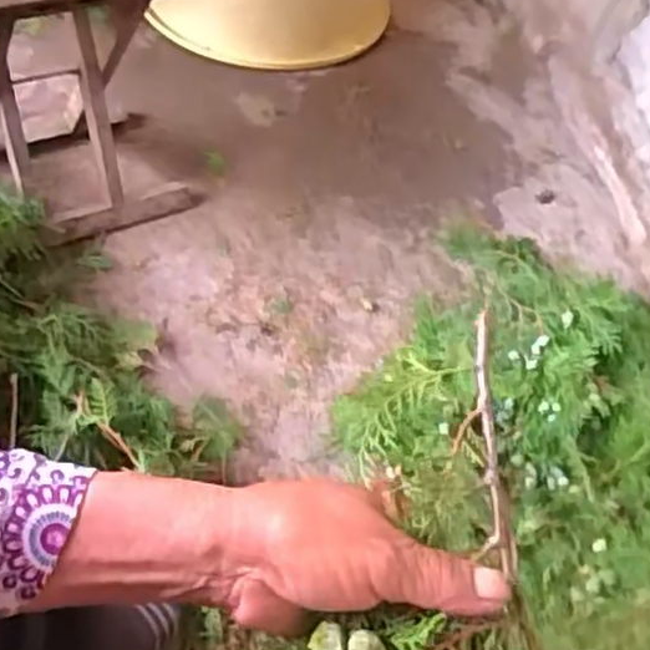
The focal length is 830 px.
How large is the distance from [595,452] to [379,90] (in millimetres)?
685

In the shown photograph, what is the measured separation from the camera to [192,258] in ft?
3.419

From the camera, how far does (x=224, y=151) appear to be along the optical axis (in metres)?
1.231

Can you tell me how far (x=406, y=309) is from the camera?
1.057m

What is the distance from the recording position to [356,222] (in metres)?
1.159

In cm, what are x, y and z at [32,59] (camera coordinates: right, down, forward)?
(-46.7, -42.1, 127.4)

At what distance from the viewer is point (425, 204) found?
121.6 cm

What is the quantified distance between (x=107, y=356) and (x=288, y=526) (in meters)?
0.639

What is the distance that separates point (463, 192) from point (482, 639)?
96.6 centimetres

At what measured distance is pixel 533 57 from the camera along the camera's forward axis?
1.460 metres

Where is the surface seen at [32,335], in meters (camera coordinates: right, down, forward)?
(-0.312, 0.011, 0.841)

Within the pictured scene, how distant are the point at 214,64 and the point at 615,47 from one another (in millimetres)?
610

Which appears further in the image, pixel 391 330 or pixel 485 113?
pixel 485 113

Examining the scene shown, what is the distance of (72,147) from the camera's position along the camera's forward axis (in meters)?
1.110

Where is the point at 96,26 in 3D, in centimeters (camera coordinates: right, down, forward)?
(-24.9, -31.9, 87.3)

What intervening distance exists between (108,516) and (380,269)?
825 mm

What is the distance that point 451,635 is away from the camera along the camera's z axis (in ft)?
1.092

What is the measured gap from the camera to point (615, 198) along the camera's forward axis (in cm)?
128.2

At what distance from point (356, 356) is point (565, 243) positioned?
0.394 meters
